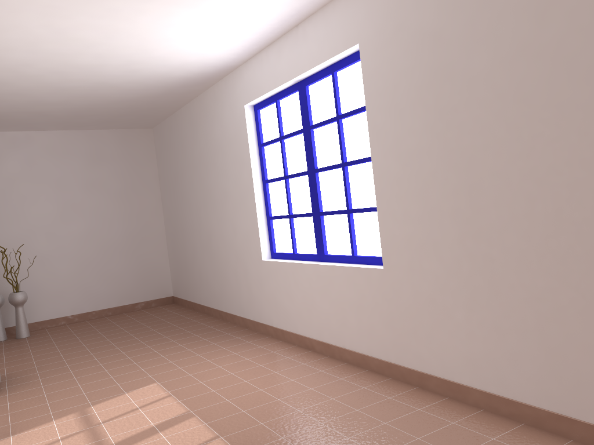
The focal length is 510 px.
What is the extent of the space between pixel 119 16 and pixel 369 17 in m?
1.58

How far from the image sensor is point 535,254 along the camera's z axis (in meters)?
2.34

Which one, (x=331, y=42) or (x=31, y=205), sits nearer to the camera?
(x=331, y=42)

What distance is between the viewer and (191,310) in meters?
6.59

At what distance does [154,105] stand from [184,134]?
0.49 metres

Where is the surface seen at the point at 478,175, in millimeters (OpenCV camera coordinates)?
(905, -232, 2560)

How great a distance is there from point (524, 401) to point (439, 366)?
54cm

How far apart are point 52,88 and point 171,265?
3152 millimetres

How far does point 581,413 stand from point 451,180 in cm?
123

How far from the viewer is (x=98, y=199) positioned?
6.88 meters

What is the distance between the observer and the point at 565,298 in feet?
7.34

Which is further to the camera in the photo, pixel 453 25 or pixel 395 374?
pixel 395 374

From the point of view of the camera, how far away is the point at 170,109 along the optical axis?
6.18m

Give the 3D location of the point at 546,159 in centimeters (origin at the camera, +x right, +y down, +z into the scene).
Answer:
(109, -28, 224)

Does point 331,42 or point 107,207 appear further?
point 107,207

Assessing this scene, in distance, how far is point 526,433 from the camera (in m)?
2.39

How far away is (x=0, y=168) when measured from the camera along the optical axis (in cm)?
631

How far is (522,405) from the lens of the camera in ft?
8.14

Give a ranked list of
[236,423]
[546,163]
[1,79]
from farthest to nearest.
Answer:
[1,79], [236,423], [546,163]

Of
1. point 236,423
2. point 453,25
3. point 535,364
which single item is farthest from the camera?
point 236,423

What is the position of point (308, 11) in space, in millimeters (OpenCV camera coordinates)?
(78, -1460, 3562)

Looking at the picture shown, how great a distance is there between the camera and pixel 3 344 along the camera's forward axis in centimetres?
579

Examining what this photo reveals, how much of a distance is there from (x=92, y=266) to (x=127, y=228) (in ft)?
2.24
